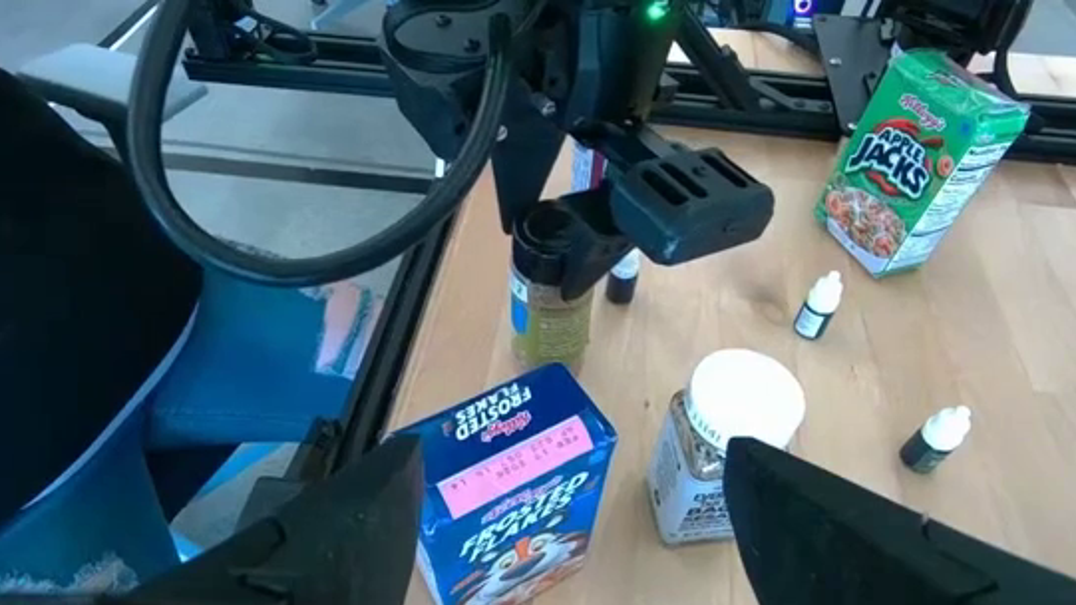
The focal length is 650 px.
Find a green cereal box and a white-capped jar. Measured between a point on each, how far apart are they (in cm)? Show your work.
Green cereal box: at (941, 126), depth ≈ 37.2 cm
White-capped jar: at (742, 399), depth ≈ 25.3 cm
Gap in the image plane ≈ 21.8 cm
Depth gap = 37.2 − 25.3 = 11.9 cm
Distance = √(gap in the image plane² + depth gap²) = √(21.8² + 11.9²) = 24.8 cm
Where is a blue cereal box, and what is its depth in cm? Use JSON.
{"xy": [516, 446], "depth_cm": 21.6}
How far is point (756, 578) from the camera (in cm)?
9.5
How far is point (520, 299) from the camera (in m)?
0.345
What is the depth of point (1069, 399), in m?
0.384
